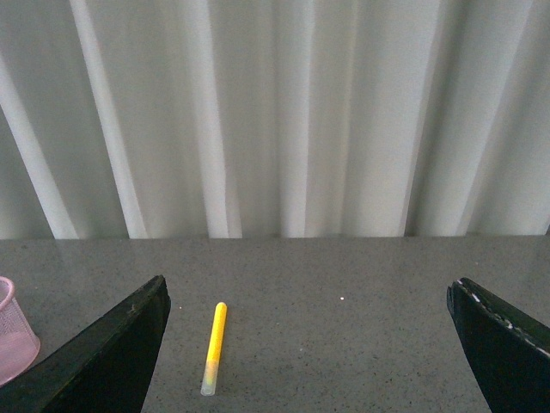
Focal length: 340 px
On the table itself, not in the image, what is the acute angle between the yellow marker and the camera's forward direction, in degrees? 0
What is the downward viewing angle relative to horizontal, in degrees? 28
